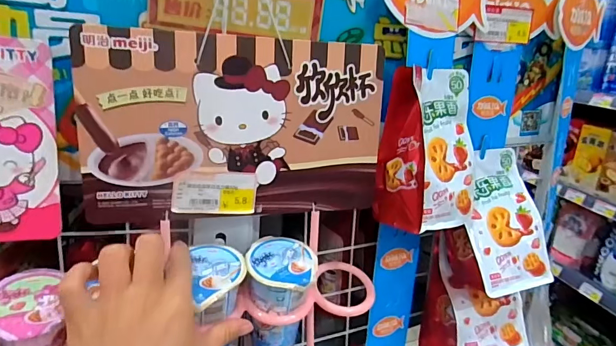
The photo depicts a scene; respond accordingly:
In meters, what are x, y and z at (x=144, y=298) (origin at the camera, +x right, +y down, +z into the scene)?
(-0.112, 0.086, 0.287)

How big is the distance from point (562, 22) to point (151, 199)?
45.5 centimetres

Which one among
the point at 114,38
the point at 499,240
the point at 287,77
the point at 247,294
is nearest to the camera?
the point at 114,38

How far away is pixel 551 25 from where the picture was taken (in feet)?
1.398

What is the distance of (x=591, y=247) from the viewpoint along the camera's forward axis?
1.404m

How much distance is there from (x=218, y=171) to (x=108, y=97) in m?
0.102

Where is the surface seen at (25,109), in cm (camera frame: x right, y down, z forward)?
(-21.3, -4.9, 31.3)

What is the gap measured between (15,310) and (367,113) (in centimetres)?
32.5

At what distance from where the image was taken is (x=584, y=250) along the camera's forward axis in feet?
4.670

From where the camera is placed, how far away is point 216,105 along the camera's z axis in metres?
0.334

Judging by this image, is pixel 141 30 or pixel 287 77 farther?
pixel 287 77

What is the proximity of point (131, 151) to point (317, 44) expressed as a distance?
17.7 cm

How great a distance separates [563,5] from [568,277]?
131.7 cm

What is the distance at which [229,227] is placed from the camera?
1.287 ft

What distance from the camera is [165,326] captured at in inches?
11.25

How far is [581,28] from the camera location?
44.9 centimetres

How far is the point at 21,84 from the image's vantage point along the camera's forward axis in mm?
307

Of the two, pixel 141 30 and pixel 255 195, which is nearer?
pixel 141 30

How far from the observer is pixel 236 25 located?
326mm

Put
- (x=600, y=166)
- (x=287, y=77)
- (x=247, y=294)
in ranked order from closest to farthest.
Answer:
(x=287, y=77) < (x=247, y=294) < (x=600, y=166)

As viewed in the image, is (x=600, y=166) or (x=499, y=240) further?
(x=600, y=166)

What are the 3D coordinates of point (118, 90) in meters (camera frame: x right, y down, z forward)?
(-0.145, -0.064, 0.312)
